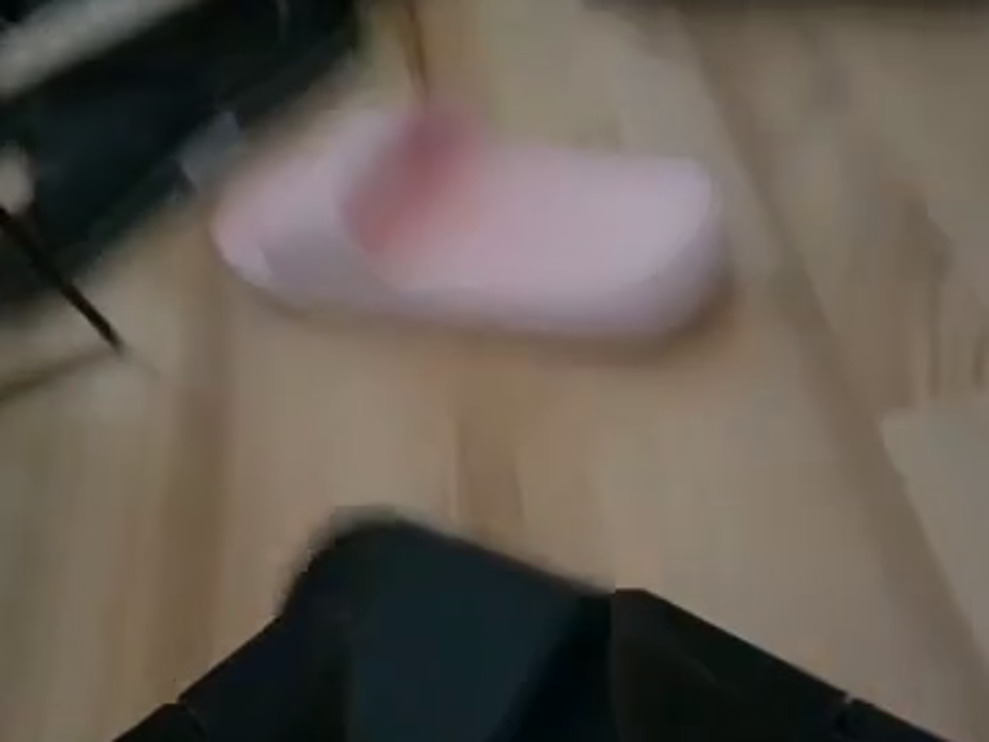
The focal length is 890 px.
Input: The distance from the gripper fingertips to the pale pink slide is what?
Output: 31.0 centimeters
